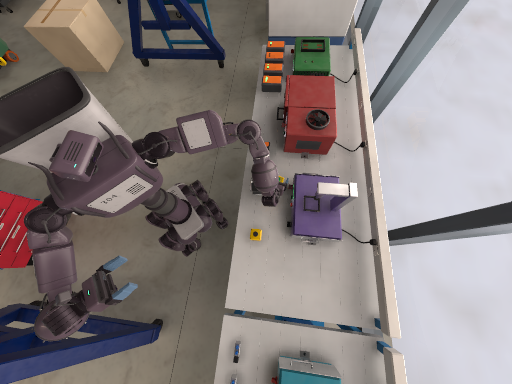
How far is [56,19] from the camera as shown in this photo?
2.39m

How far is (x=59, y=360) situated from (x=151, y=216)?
0.91 m

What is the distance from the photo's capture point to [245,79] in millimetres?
2654

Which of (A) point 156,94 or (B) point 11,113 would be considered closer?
(B) point 11,113

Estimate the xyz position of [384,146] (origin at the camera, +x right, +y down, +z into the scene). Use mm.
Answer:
(1745, -618, 2488)

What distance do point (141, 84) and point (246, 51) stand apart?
5.496 ft

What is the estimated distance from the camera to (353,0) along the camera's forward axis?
56.13 inches

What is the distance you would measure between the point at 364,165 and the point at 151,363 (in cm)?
227.9

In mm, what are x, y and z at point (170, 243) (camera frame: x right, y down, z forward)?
(-653, 393, 1398)

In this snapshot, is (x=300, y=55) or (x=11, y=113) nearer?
(x=11, y=113)

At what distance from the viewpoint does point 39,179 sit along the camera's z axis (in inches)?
89.27

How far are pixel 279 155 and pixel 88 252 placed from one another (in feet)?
7.29

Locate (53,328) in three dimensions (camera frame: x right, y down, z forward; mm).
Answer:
(-536, 361, 485)

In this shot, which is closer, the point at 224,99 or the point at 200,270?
the point at 200,270

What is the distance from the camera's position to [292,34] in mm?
1683

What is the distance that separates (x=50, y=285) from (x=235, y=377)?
2.732 feet

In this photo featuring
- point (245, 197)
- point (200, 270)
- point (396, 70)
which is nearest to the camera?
point (245, 197)

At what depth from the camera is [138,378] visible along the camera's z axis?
1.53 meters

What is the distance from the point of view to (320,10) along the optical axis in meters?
1.50

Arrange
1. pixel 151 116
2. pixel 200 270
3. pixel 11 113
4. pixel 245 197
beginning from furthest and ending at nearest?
pixel 151 116, pixel 200 270, pixel 245 197, pixel 11 113

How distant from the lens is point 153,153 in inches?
28.69

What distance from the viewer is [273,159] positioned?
1.20 m

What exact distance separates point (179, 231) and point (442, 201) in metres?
2.92
